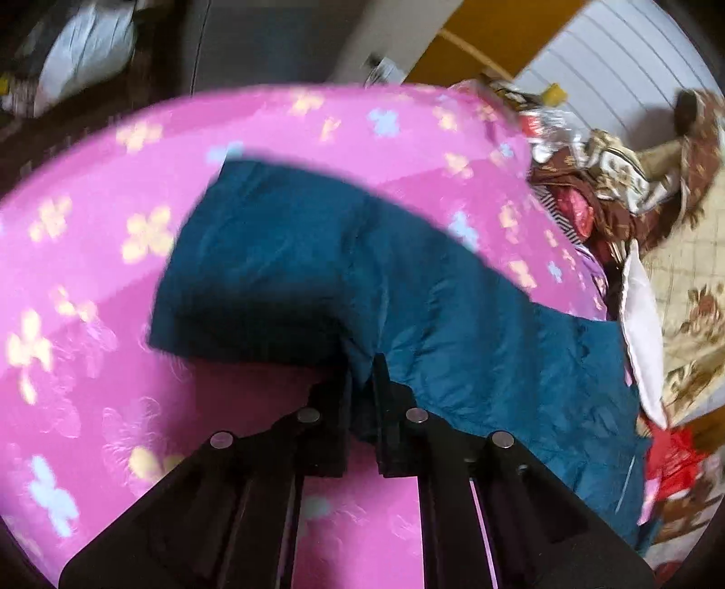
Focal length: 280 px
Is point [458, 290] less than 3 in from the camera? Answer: Nope
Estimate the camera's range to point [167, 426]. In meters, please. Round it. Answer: 0.10
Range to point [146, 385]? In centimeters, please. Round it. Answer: 10
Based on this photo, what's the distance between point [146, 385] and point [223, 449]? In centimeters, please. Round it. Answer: 8
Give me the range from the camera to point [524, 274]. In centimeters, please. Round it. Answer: 28
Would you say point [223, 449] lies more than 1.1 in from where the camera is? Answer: Yep
